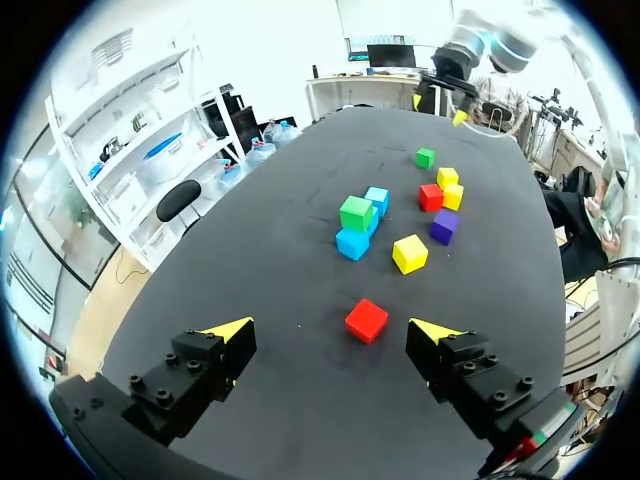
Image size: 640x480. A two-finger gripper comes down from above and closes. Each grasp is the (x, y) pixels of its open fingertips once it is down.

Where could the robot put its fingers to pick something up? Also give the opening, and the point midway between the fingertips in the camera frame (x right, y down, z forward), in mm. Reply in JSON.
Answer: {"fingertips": [[427, 223], [459, 240]], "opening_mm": 53, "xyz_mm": [156, -18, 260]}

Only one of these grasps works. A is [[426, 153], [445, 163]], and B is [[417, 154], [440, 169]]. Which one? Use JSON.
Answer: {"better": "B", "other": "misses"}

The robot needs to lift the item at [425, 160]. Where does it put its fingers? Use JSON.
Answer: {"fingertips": [[413, 159], [434, 166]]}

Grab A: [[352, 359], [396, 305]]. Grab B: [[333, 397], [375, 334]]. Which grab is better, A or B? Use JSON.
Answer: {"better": "A", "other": "finger_hits_object"}

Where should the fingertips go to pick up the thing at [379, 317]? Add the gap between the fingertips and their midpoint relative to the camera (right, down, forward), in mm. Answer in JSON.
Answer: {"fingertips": [[346, 311], [388, 339]], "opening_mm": 54, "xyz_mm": [38, 83, 202]}

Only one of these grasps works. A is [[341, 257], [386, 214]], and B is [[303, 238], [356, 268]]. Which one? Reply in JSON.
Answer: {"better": "A", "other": "misses"}

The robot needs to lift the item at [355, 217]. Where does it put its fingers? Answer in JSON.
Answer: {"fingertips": [[336, 223], [374, 235]]}

